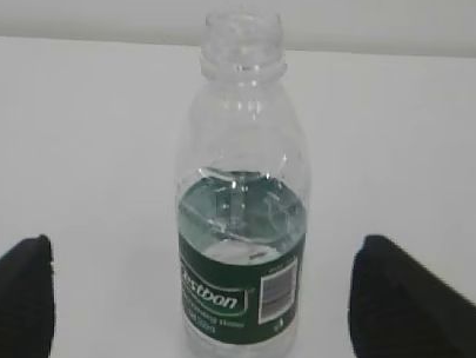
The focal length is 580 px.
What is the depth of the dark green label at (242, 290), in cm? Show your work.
Real span ≈ 5.4 cm
Opposite edges: (182, 290), (297, 290)
Apparent span = 297 - 182 = 115 px
Distance from the camera = focal length * real span / apparent span = 580 * 5.4 / 115 = 27.2 cm
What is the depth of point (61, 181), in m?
0.417
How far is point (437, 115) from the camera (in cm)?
46.6
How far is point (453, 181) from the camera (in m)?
0.399
